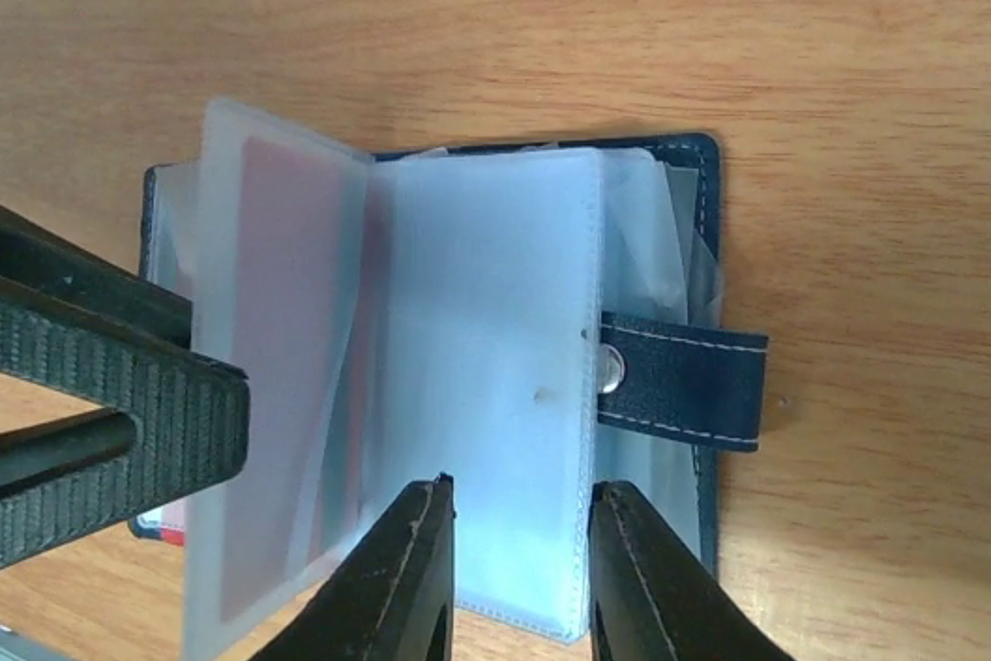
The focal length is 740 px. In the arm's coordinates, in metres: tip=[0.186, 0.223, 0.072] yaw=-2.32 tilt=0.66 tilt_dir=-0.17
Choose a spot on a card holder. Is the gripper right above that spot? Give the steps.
Card holder: pixel (473, 313)
Going straight down, the gripper lands at: (620, 459)
Error right in the picture ≈ -0.032 m
Error up in the picture ≈ 0.028 m
Picture right, in the arm's axes = (cos(yaw), sin(yaw)) = (cos(-2.32), sin(-2.32)) = (-0.681, -0.732)
Picture up, in the arm's axes = (-sin(yaw), cos(yaw)) = (0.732, -0.681)
Move = error right · picture right + error up · picture up = -0.032 · (-0.681, -0.732) + 0.028 · (0.732, -0.681) = (0.042, 0.004) m
Target = tip + move = (0.186, 0.223) + (0.042, 0.004) = (0.228, 0.227) m
Length of the move = √(0.042² + 0.004²) = 0.042 m
Lined up (within 0.02 m)? 0.042 ≥ 0.02, so no
